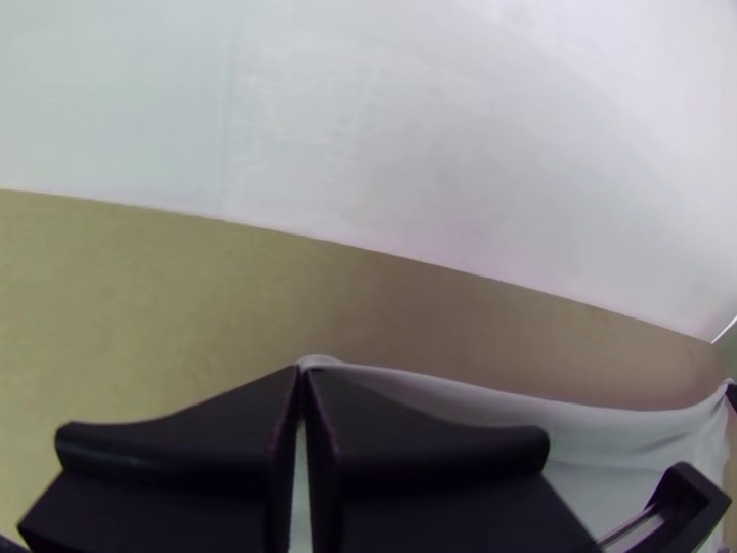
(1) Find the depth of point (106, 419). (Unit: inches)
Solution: 4.8 inches
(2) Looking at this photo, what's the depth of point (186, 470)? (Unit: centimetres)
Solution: 3.4 centimetres
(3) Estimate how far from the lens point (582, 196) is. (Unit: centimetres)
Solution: 25.0 centimetres
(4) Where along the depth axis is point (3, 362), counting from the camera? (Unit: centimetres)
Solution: 10.8 centimetres
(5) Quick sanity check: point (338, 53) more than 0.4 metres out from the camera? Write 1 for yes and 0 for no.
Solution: 0
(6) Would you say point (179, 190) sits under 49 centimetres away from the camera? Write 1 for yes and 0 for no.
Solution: 1
